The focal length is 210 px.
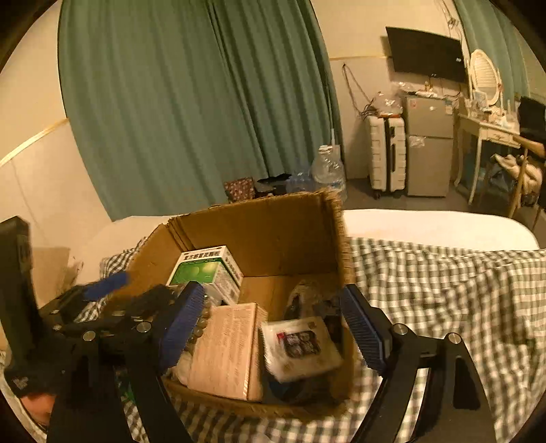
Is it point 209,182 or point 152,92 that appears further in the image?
point 209,182

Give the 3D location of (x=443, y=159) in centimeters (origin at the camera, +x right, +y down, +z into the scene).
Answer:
(127.4, -51.5, 112.7)

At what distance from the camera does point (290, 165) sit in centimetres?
211.8

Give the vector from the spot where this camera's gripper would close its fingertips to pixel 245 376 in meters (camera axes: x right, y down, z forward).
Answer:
(-0.026, 0.097, 0.025)

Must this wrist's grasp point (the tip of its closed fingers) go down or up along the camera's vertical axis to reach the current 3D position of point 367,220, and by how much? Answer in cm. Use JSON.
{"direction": "up", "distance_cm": 5.2}

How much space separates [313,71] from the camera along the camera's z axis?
1445 millimetres

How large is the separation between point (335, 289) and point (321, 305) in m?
0.053

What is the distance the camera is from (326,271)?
1.031 ft

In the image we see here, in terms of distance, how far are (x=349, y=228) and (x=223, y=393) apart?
34.7 centimetres

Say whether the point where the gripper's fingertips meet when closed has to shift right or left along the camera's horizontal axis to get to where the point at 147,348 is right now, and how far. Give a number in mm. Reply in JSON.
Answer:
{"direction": "left", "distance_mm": 49}

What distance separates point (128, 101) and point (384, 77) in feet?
6.069

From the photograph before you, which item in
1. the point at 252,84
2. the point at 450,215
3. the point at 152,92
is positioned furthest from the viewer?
the point at 252,84

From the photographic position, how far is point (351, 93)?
4.703ft

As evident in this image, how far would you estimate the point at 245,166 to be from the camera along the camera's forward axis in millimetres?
2046

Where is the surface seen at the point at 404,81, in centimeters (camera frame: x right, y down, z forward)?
(108.9, -121.8, 115.3)

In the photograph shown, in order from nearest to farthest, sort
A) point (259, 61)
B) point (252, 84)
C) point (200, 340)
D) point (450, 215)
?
1. point (200, 340)
2. point (450, 215)
3. point (259, 61)
4. point (252, 84)

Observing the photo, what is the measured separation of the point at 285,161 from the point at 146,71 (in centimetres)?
158.7

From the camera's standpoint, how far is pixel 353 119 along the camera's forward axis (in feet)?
5.166

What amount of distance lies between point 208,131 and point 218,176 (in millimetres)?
379

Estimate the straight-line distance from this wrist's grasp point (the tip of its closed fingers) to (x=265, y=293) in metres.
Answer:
0.210

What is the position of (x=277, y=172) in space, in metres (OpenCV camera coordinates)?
(0.056, -0.600, 2.208)

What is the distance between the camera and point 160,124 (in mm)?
1026

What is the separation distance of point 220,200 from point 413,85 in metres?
1.900

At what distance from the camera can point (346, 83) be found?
1402 mm

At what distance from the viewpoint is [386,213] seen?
1.322ft

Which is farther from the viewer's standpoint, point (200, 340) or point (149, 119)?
point (149, 119)

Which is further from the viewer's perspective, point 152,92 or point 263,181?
point 263,181
